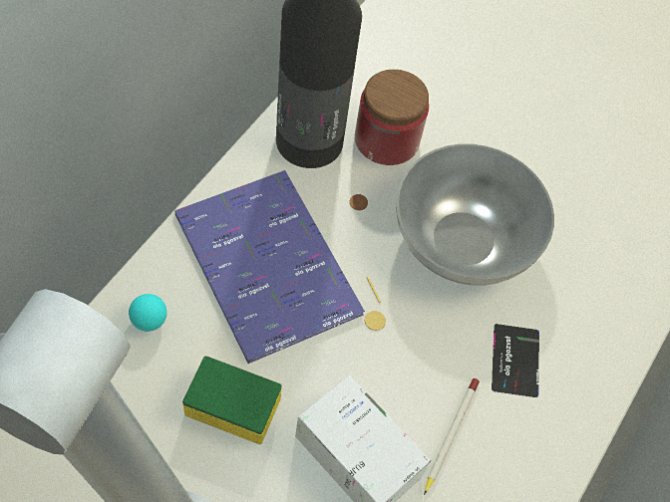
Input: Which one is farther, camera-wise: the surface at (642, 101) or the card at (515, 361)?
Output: surface at (642, 101)
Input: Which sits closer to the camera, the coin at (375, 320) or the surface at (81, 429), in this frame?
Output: surface at (81, 429)
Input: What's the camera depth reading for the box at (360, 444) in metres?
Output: 0.982
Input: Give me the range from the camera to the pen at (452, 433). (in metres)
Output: 1.054
